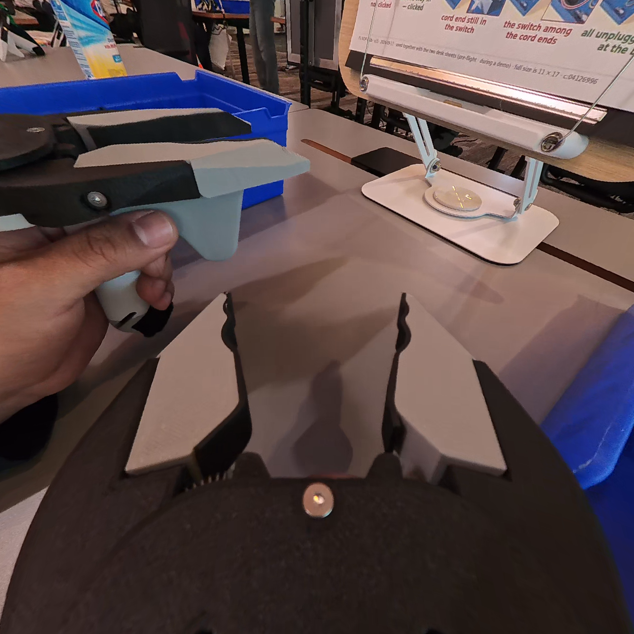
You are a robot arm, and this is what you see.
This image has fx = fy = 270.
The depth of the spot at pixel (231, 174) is 0.122 metres.
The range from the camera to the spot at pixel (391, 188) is 0.388 metres.
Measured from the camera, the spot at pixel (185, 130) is 0.163 metres away.
